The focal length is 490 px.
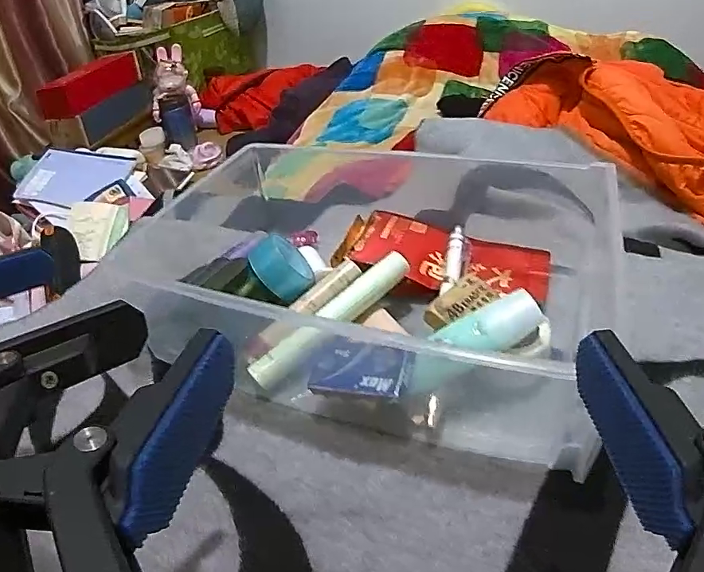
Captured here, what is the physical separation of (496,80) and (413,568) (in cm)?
81.7

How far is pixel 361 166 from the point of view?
31.8 centimetres

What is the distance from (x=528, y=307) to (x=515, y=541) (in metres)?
0.11

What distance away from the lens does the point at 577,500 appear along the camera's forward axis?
18.4 cm

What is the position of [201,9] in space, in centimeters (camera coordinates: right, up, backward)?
(-61.4, 103.5, -162.5)

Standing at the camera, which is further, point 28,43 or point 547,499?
point 28,43

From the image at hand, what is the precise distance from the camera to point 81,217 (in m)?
0.82

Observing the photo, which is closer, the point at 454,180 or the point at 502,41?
the point at 454,180

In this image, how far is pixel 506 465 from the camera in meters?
0.20

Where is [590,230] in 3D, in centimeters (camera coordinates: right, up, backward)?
(14.8, 3.1, -28.0)

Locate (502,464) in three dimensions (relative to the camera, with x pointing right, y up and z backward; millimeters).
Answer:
(65, -83, -205)

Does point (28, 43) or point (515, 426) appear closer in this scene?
point (515, 426)

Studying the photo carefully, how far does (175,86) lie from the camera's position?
3.873 ft

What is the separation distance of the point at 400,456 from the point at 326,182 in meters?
0.20

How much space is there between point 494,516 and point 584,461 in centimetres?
4.4

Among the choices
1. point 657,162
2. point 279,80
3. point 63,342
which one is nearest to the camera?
point 63,342

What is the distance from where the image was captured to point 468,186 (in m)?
0.30

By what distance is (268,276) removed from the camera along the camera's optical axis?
0.28 meters

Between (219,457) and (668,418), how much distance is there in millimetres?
205

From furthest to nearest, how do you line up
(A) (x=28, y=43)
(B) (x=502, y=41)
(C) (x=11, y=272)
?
(A) (x=28, y=43)
(B) (x=502, y=41)
(C) (x=11, y=272)

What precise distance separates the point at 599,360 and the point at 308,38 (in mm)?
2047

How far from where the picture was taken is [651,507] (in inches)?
2.57

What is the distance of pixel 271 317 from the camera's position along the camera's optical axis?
198mm
